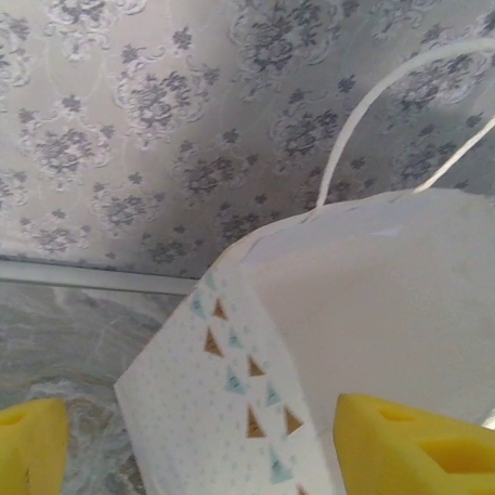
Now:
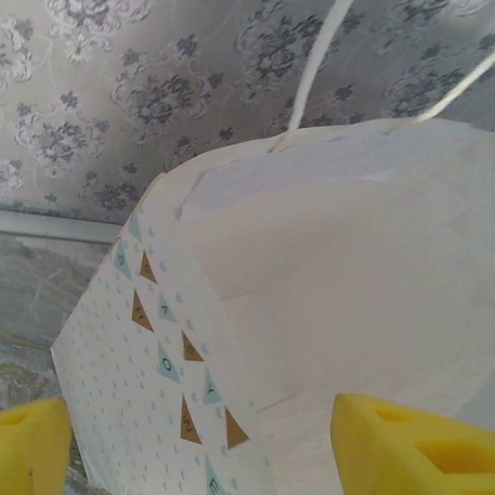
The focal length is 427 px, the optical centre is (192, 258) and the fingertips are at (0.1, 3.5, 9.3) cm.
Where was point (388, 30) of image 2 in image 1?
[389, 117]
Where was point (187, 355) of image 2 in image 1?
[252, 372]
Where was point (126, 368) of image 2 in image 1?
[196, 391]
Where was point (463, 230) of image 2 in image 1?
[465, 273]
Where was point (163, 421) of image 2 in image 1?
[230, 428]
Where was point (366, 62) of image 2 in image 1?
[374, 140]
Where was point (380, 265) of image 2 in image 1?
[400, 306]
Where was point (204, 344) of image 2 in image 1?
[265, 362]
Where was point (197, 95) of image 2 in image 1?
[237, 171]
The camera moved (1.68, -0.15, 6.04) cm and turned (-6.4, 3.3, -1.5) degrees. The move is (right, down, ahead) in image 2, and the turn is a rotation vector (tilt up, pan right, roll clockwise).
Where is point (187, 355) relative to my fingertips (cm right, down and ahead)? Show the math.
In image 1: (252, 372)
Lens distortion: small
Corrected for the turn = (252, 372) rotated by (6.4, -3.3, 1.5) degrees = (224, 323)
Parallax in x = 224 - 187 = 37 px
Pixels from centre = 224 - 192 = 32 px
Depth = (focal length · move right - pixels from centre · move ahead) / parallax = (427 · 1.68 - 32 · 6.04) / 37 = (717.36 - 193.28) / 37 = 524.08 / 37 = 14.2 cm
Right of the camera = (x - centre x) · depth / focal length = (187 - 192) · 14.2 / 427 = -0.2 cm
Down from the camera = (y - centre y) · depth / focal length = (355 - 258) · 14.2 / 427 = 3.2 cm
Offset = (right, down, depth) - fingertips = (-0.2, 3.2, 14.2) - (0.1, 3.5, 9.3) = (-0.3, -0.3, 4.9) cm
Between the fingers? no
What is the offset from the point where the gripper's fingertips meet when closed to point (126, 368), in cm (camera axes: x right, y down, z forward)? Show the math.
In image 1: (196, 391)
Lens distortion: small
Corrected for the turn = (196, 391) rotated by (6.4, -3.3, 1.5) degrees = (169, 340)
Parallax in x = 169 - 126 = 43 px
Pixels from centre = 169 - 192 = -23 px
Depth = (focal length · move right - pixels from centre · move ahead) / parallax = (427 · 1.68 - (-23) · 6.04) / 43 = (717.36 - (-138.92)) / 43 = 856.28 / 43 = 19.9 cm
Right of the camera = (x - centre x) · depth / focal length = (126 - 192) · 19.9 / 427 = -3.1 cm
Down from the camera = (y - centre y) · depth / focal length = (368 - 258) · 19.9 / 427 = 5.1 cm
Offset = (right, down, depth) - fingertips = (-3.1, 5.1, 19.9) - (0.1, 3.5, 9.3) = (-3.2, 1.6, 10.6) cm
Between the fingers? no
